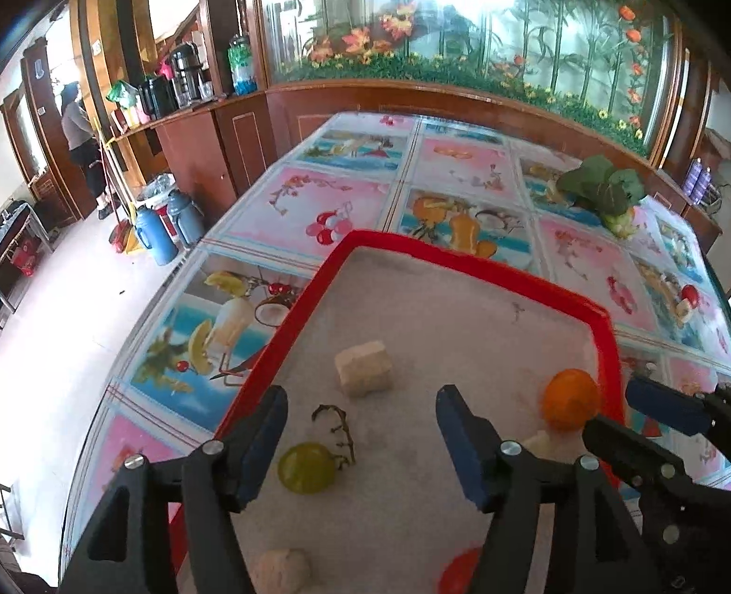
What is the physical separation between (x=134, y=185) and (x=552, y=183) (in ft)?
6.93

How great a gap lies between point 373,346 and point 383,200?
17.3 centimetres

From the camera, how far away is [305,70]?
35.66 inches

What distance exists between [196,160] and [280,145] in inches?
16.75

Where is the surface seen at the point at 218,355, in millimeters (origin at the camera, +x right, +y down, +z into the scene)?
(-93, 36, 163)

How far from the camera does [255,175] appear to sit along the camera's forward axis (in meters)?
1.24

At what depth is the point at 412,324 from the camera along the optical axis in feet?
0.58

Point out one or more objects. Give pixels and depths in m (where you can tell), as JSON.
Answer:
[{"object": "table", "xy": [289, 213], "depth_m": 0.252}, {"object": "red fruit", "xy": [458, 573]}, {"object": "dry stem", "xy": [344, 427], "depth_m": 0.136}, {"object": "red-rimmed tray", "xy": [542, 285], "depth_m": 0.165}, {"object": "pale tan block", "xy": [364, 374], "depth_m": 0.137}, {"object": "green grape", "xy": [306, 466], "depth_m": 0.109}]

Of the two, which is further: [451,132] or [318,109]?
[318,109]

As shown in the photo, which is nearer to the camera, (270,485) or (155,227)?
(270,485)

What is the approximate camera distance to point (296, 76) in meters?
0.93

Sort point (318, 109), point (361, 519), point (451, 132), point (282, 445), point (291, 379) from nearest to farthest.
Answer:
point (361, 519) < point (282, 445) < point (291, 379) < point (451, 132) < point (318, 109)

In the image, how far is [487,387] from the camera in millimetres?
150

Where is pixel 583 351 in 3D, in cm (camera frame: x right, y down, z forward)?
(15.4, 3.6, 15.9)

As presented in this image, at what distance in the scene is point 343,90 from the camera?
0.93 meters

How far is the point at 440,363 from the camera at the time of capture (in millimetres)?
160

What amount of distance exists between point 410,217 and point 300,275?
114mm

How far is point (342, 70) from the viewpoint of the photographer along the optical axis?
0.89 m
